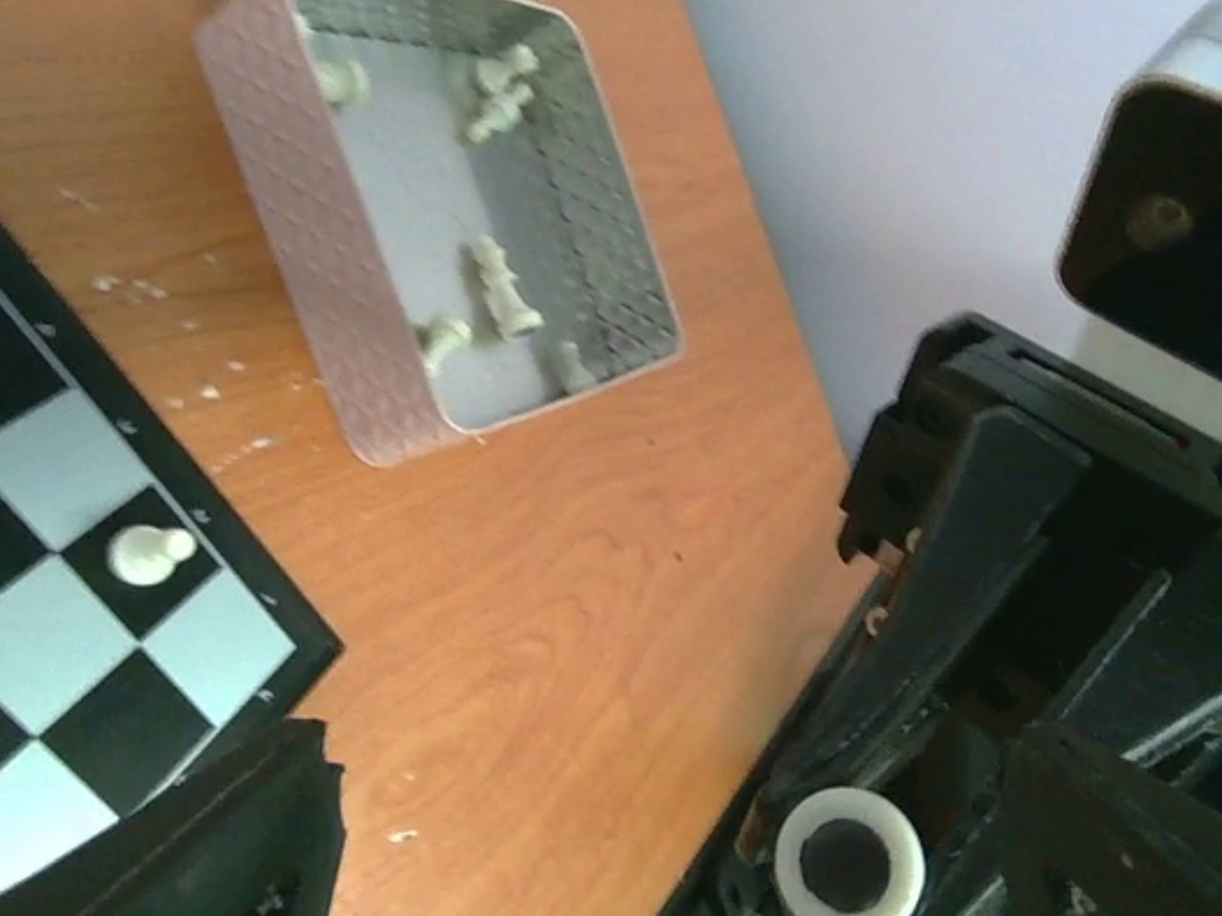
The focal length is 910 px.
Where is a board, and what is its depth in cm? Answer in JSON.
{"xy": [79, 689], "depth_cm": 22.3}
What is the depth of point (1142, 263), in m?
0.132
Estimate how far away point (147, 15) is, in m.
0.298
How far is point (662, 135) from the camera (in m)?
0.575
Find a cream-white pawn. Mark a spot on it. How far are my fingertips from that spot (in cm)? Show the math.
Where the fingertips would meet: at (670, 779), depth ≈ 9.5 cm
Cream-white pawn: at (147, 555), depth ≈ 23.6 cm
Ahead = object depth - fingertip depth = 23.6 - 9.5 = 14.1 cm
Right of the fingertips ≈ -13.5 cm
Down from the fingertips ≈ -0.7 cm
Distance = √(ahead² + right² + down²) = √(14.1² + (-13.5)² + (-0.7)²) = 19.5 cm
